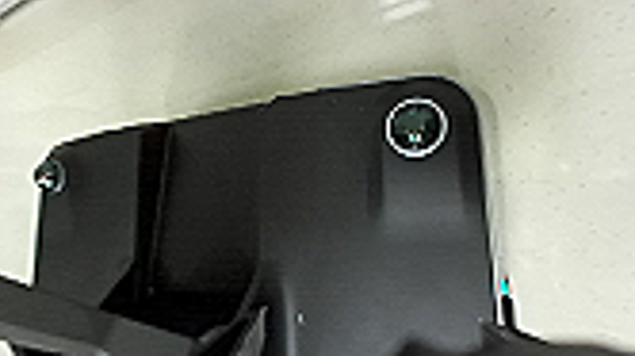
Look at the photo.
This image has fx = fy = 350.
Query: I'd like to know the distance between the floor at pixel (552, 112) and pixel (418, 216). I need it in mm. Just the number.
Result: 352
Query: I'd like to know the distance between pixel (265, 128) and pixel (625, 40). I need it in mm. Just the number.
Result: 514
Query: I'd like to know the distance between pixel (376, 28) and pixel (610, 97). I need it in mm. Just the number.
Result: 365
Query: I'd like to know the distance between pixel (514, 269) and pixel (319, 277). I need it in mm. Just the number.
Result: 368
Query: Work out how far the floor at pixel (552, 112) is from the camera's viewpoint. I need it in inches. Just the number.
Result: 20
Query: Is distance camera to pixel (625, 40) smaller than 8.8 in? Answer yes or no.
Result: no
